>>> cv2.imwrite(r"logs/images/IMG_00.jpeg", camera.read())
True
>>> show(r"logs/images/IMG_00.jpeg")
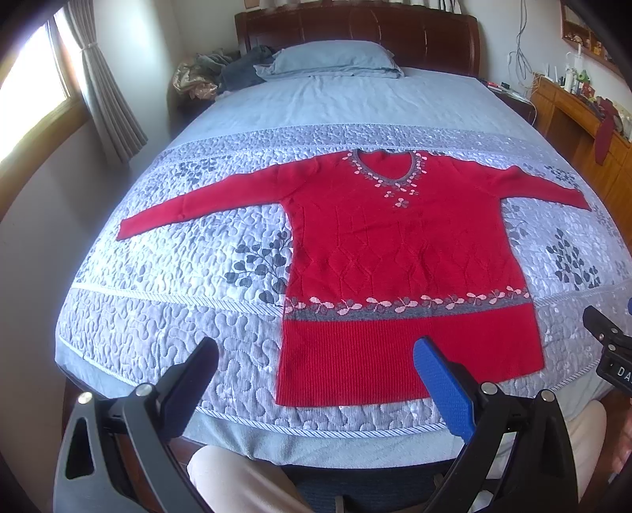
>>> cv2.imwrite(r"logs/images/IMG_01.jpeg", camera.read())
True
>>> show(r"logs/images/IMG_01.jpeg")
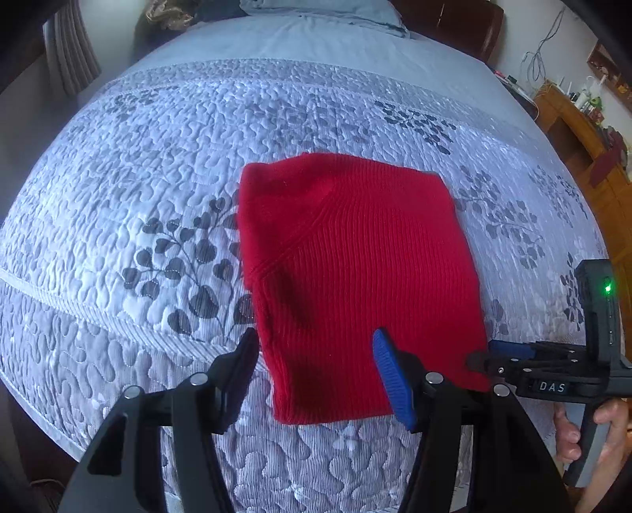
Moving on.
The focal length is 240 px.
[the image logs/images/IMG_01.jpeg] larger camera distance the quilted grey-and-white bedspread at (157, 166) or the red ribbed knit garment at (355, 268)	The quilted grey-and-white bedspread
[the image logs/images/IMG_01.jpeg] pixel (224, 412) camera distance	6.6 centimetres
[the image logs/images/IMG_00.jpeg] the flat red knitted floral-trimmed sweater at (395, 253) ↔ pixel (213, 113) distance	110.7 centimetres
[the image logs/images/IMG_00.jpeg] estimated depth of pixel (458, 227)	40.0 centimetres
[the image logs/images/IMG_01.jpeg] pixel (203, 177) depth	26.1 centimetres
